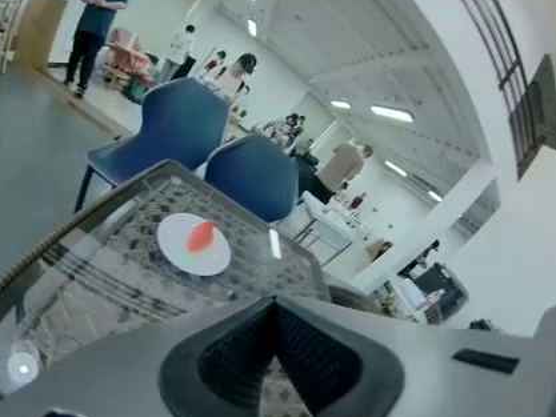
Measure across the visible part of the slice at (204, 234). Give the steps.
Physical span ~ 6.5 cm
Edge pixels: (187, 246), (215, 227)
Apparent span = sqrt((215 - 187)**2 + (246 - 227)**2) = 34 px
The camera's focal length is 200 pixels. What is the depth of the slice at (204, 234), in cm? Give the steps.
Depth = focal length * physical span / apparent span = 200 * 6.5 / 34 = 38.2 cm
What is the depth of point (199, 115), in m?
0.901
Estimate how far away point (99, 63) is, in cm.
249.8
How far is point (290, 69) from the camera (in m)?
4.806
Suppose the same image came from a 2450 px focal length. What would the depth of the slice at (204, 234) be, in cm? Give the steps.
Depth = focal length * physical span / apparent span = 2450 * 6.5 / 34 = 468.4 cm
